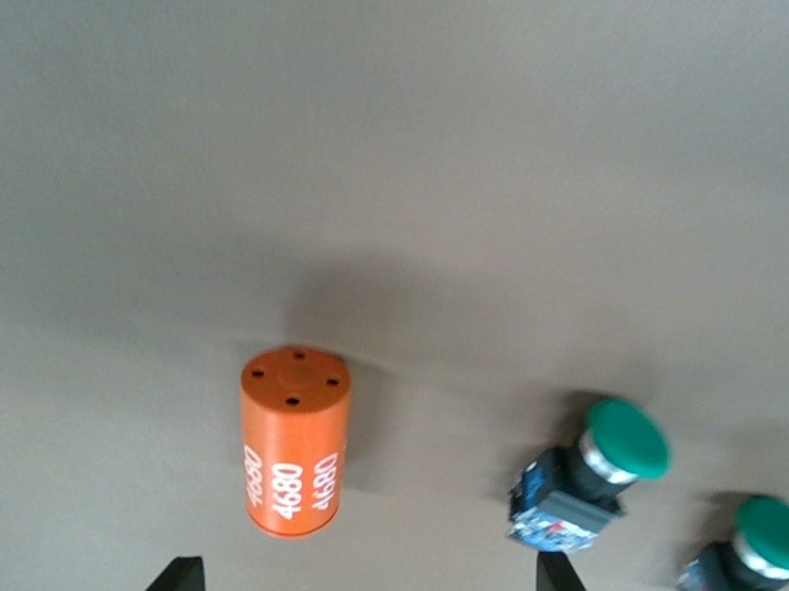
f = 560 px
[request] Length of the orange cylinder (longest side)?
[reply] 90mm
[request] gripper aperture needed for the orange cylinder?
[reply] 44mm
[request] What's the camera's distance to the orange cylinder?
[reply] 230mm
